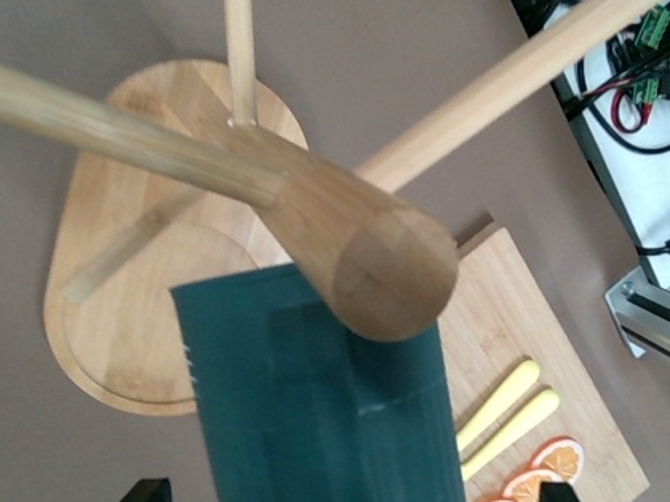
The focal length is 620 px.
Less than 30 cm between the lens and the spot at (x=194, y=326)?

Yes

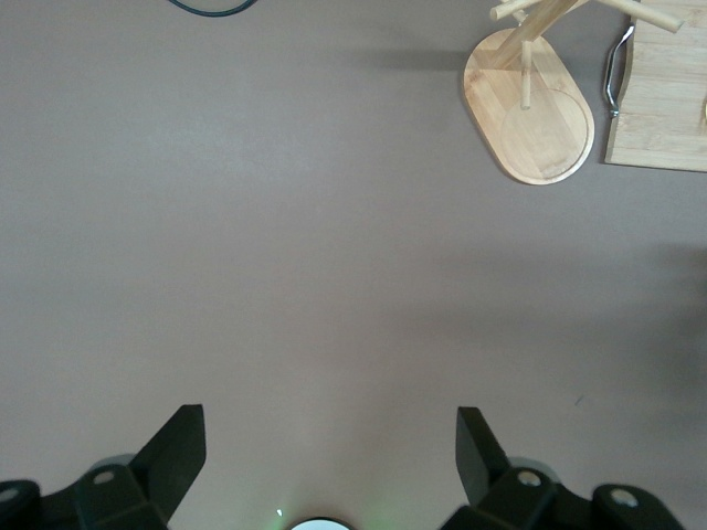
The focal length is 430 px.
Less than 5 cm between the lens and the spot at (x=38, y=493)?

No

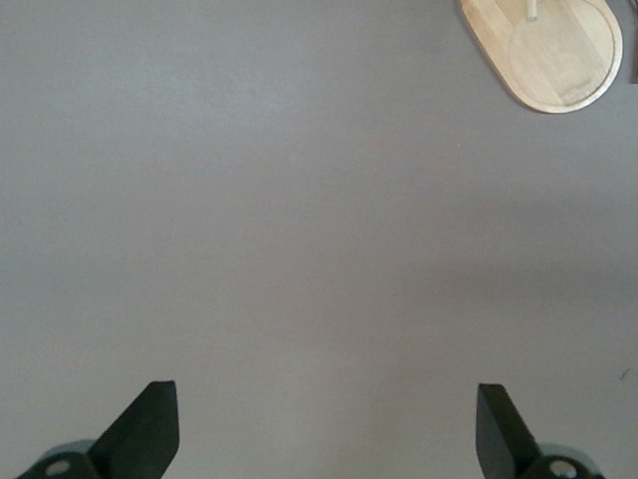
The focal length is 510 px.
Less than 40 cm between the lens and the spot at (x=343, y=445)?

No

